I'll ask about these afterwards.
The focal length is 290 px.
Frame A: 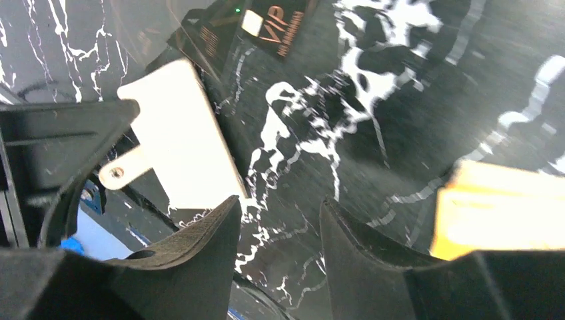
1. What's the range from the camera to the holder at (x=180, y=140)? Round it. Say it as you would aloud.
Nine inches.
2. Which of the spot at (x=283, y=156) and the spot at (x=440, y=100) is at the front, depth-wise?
The spot at (x=440, y=100).
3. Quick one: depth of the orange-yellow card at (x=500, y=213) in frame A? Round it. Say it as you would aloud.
Five inches.
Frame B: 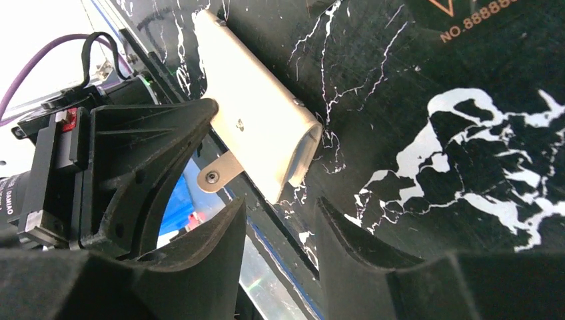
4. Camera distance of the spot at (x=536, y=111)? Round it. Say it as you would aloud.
Three inches.
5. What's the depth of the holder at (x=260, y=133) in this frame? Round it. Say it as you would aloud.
Seven inches.
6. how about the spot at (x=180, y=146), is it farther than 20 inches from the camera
No.
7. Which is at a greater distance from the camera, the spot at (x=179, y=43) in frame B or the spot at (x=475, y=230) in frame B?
The spot at (x=179, y=43) in frame B.
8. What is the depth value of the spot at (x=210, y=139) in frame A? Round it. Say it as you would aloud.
Eight inches.
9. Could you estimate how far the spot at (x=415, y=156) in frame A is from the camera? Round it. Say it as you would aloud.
Six inches.
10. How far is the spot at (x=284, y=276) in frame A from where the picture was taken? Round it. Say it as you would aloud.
Eleven inches.
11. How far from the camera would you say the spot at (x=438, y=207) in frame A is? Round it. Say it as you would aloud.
Six inches.
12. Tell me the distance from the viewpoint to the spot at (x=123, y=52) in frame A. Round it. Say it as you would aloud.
Nine inches.
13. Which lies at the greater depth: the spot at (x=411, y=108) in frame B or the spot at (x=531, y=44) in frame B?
The spot at (x=411, y=108) in frame B.
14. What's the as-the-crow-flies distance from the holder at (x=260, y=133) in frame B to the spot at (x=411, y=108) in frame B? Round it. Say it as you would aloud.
Three inches.
